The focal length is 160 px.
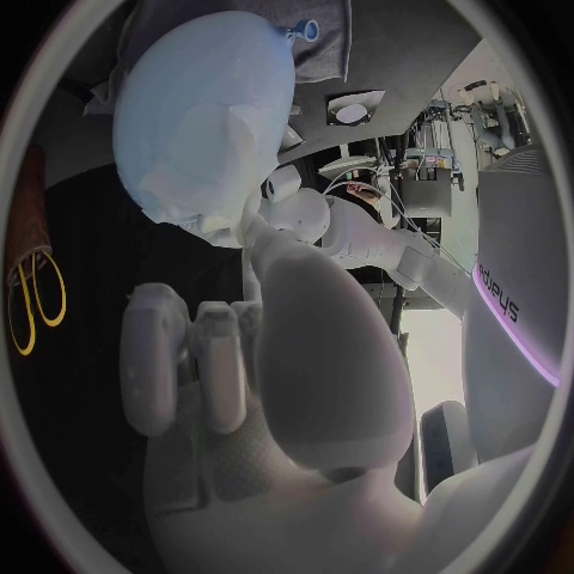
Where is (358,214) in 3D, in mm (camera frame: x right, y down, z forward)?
(158, -121, 302)

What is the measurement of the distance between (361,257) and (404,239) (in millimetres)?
135

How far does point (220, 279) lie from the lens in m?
0.773

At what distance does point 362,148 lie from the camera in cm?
123.8

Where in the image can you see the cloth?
[324,36]

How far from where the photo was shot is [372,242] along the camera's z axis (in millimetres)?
315

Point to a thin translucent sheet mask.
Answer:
[181,168]

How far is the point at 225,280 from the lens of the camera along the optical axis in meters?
0.808

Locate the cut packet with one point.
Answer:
[350, 110]

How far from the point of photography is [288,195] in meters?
0.255

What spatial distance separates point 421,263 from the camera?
303 mm

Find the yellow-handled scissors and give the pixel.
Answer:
(61,316)

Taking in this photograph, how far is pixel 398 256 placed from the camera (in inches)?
13.14

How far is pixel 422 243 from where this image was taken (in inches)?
11.93

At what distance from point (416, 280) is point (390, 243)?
0.348 ft

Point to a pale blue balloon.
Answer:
(203, 108)

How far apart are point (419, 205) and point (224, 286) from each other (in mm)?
1557

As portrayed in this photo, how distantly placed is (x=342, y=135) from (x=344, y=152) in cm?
103.9

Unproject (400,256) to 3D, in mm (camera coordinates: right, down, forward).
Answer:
(291, -60, 334)
